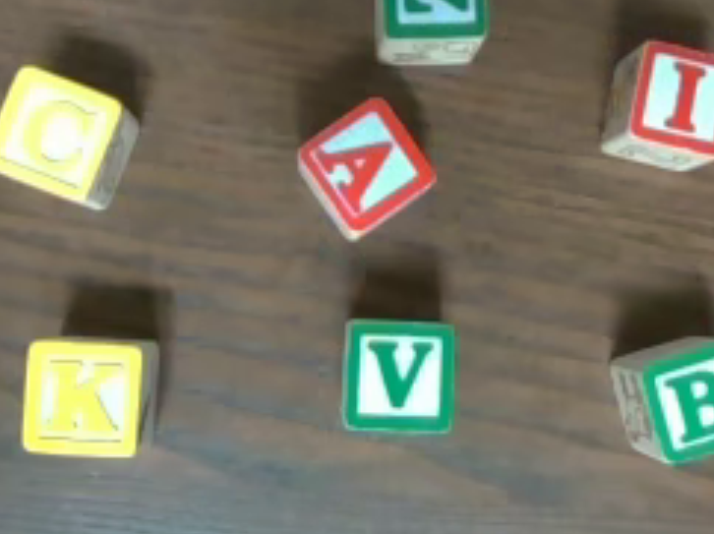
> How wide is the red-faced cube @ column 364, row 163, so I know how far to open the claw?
The true width of the red-faced cube @ column 364, row 163 is 3.1 centimetres.
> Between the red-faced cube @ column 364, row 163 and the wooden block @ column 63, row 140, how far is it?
The distance of the wooden block @ column 63, row 140 from the red-faced cube @ column 364, row 163 is about 8.1 centimetres.
